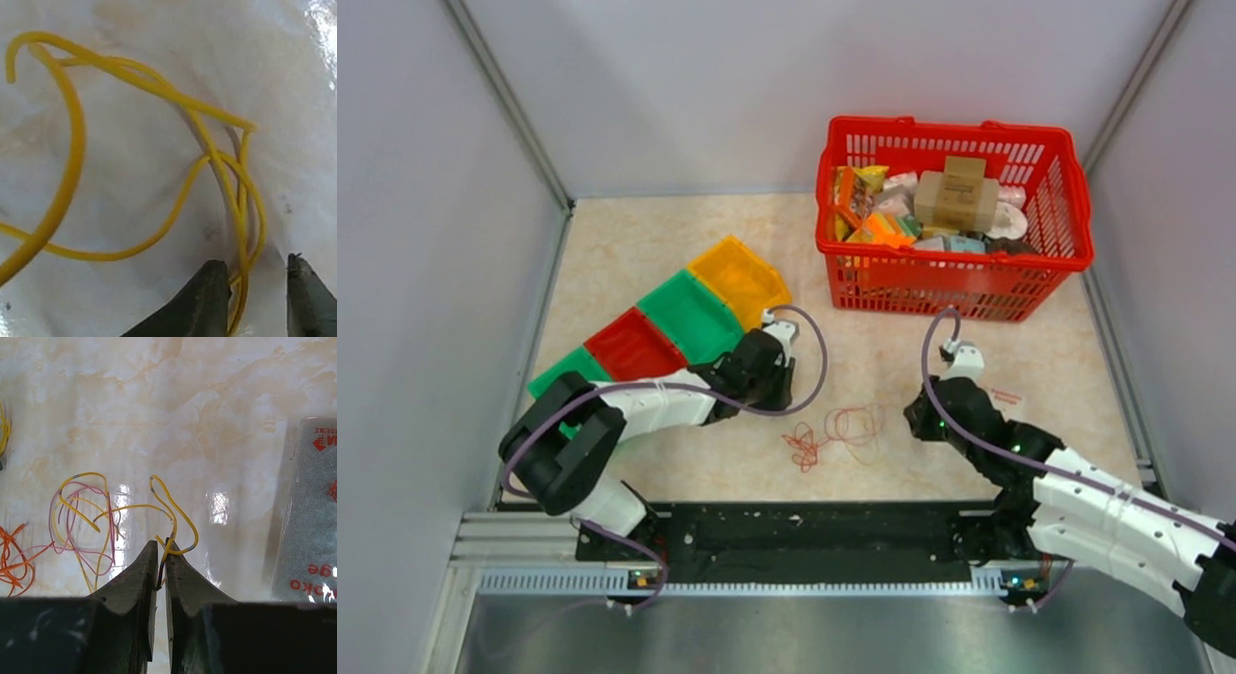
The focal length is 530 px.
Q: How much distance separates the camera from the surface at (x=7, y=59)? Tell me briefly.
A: Approximately 140 millimeters.
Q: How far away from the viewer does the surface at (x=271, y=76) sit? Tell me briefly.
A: 143 millimeters, roughly.
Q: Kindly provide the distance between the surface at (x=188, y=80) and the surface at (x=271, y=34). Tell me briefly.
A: approx 25 millimeters
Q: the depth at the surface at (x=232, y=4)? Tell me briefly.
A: Estimated at 140 millimeters.
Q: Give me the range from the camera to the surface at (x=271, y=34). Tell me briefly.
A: Around 141 millimeters.
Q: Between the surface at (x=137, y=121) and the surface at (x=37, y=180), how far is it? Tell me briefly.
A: It's about 30 millimeters.
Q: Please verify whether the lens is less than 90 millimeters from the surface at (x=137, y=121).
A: no
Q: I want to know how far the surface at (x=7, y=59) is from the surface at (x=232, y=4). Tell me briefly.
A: Close to 58 millimeters.
